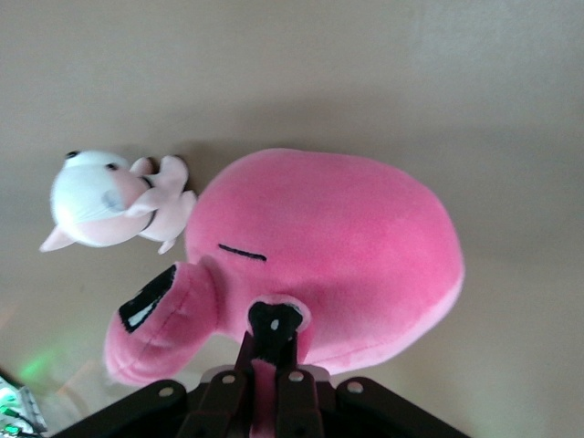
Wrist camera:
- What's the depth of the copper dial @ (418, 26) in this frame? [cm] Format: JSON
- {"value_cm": null}
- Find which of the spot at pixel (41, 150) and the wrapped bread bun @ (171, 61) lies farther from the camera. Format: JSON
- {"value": null}
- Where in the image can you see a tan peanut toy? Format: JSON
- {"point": null}
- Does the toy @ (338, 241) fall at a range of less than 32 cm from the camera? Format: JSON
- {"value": true}
